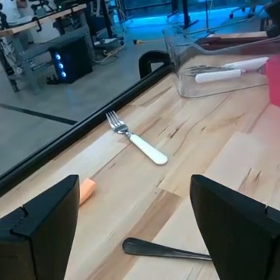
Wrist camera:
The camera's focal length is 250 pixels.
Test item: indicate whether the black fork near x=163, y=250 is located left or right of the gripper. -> Right.
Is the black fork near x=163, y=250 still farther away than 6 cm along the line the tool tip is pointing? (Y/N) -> Y.
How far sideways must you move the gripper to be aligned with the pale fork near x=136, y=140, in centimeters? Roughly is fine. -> Right 3 cm.
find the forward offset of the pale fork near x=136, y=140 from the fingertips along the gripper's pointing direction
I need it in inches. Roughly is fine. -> 11 in.
